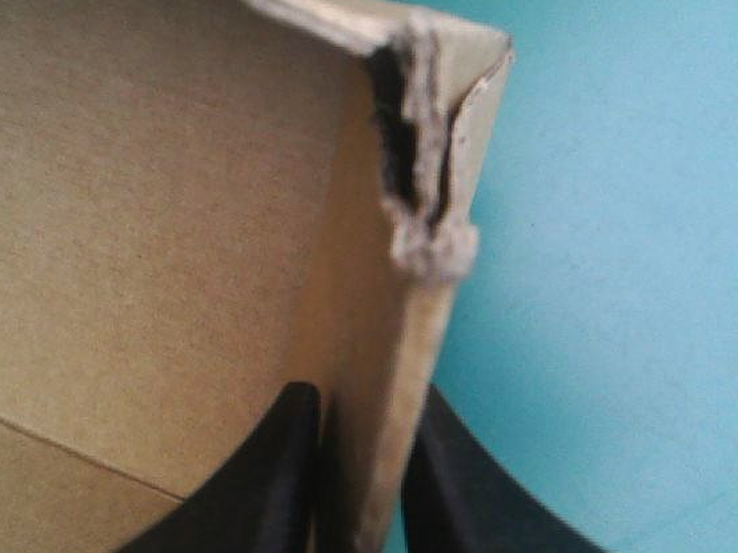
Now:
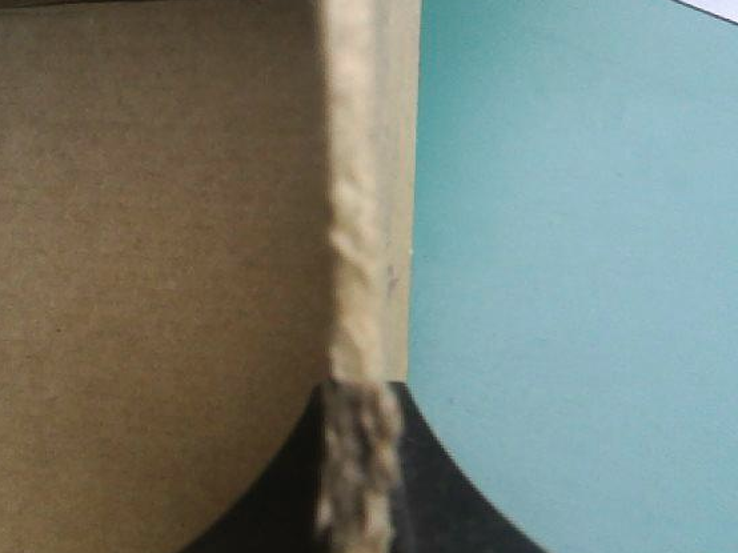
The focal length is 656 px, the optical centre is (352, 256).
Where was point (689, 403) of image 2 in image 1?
[630, 75]
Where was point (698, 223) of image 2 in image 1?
out of view
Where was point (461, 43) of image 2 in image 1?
out of view
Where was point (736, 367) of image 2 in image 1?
[705, 40]
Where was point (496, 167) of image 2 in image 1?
out of view
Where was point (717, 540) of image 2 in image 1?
[607, 225]
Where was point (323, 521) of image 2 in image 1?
on the gripper
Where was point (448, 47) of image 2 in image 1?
out of view
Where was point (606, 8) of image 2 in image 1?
out of view
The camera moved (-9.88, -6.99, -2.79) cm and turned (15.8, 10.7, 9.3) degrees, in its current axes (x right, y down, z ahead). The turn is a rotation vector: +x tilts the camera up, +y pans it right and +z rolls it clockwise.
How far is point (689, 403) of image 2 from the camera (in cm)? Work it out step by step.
Same point in image 1: (630, 75)
Lens distortion: small
Without the rotation = (630, 75) rotated by (-15.8, -10.7, -9.3) degrees = (471, 236)
Disparity in x = 471 − 689 = -218 px
Pixels from centre = 471 − 352 = 119 px
Depth = (focal length × move right − pixels from centre × move ahead) ÷ disparity = (656 × (-9.88) − 119 × (-2.79)) ÷ (-218) = (-6481.28 − (-332.01)) ÷ (-218) = -6149.27 ÷ (-218) = 28.2 cm
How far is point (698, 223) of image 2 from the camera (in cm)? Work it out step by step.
Same point in image 1: out of view, so can't triangulate
Estimated depth ≈ 31.3 cm
